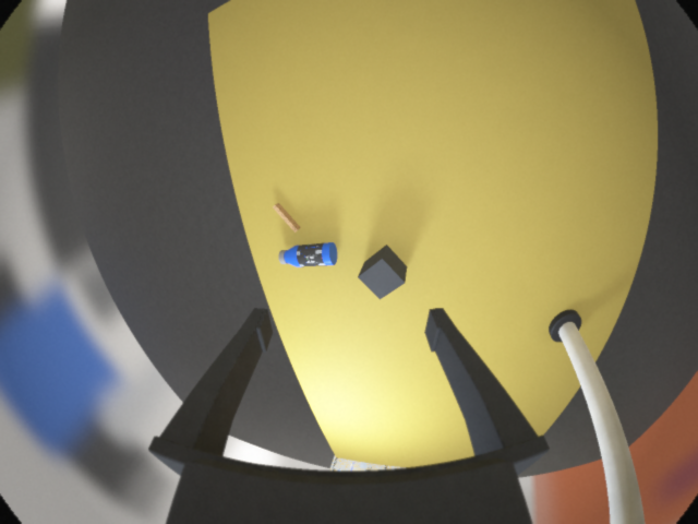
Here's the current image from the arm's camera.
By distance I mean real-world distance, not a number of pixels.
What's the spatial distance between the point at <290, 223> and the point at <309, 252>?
Approx. 0.072 metres
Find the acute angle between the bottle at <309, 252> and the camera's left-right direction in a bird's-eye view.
Approx. 11°
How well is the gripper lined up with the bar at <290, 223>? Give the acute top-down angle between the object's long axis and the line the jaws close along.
Approx. 48°
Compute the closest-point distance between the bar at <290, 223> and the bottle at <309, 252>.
Approx. 0.027 metres
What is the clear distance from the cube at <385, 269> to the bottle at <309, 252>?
Approx. 0.053 metres
